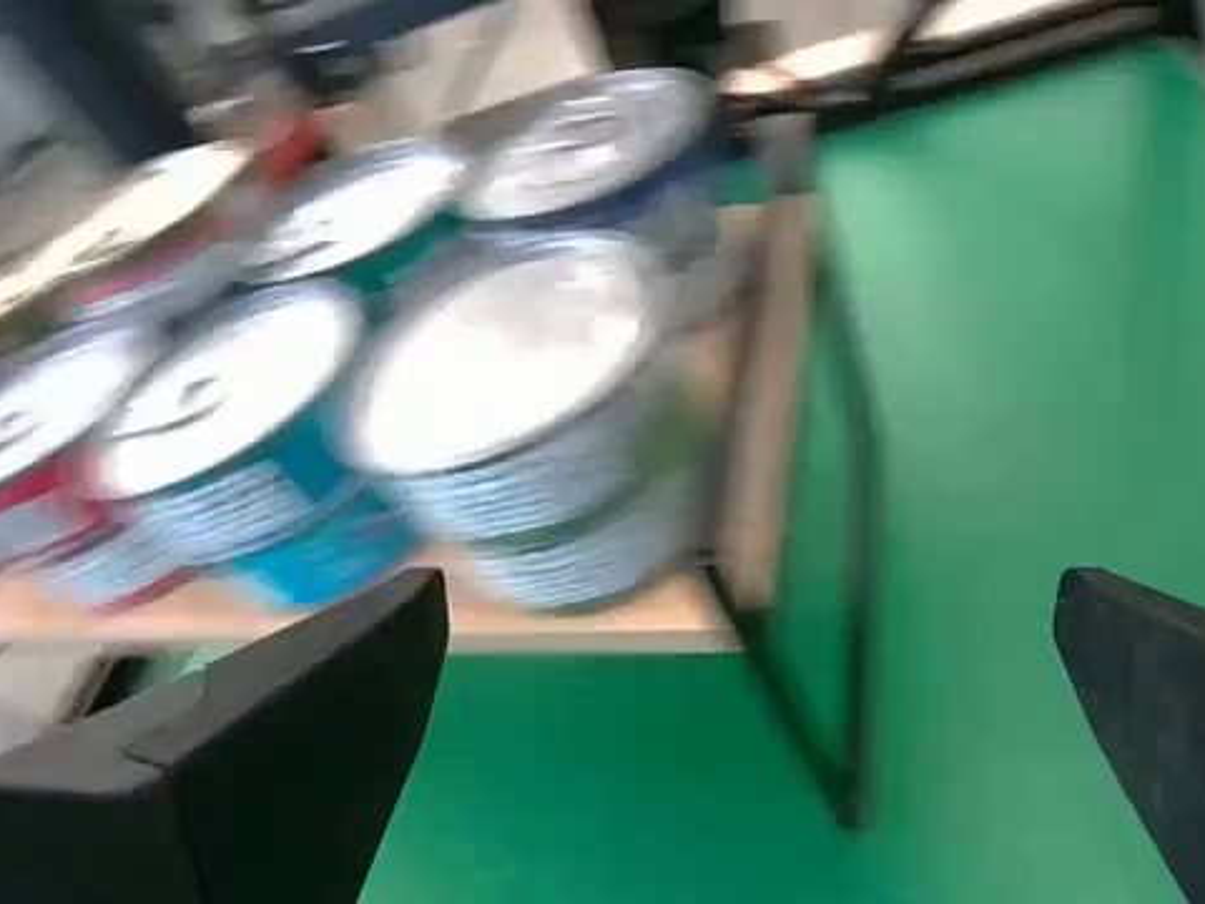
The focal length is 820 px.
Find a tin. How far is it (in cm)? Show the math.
Location: (219, 468)
Endpoints: (96, 479), (327, 427)
Span in pixels = √((327 − 96)² + (479 − 427)²) = 237 px
Real span ≈ 6.4 cm
Distance = focal length × real span ÷ span in pixels = 820 × 6.4 ÷ 237 = 22.1 cm
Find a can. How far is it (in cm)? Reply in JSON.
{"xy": [611, 161], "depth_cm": 25.3}
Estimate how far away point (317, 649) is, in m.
0.08
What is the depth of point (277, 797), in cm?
7.0
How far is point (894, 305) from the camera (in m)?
0.48
